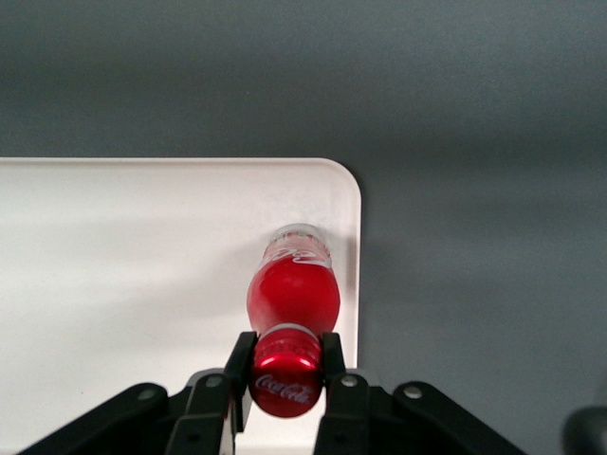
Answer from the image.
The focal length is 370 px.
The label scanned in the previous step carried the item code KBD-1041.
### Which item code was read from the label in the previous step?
The item code was KBD-1041.

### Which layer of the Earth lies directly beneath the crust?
The mantle lies directly beneath the Earth's crust.

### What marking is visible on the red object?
The red object bears the Coca-Cola name in white script lettering.

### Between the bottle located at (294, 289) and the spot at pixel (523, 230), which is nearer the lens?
bottle located at (294, 289)

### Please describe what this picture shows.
The picture shows a black robotic gripper at a red Coca-Cola bottle over a white tray, which rests on a dark grey surface.

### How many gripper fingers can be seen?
Two gripper fingers can be seen.

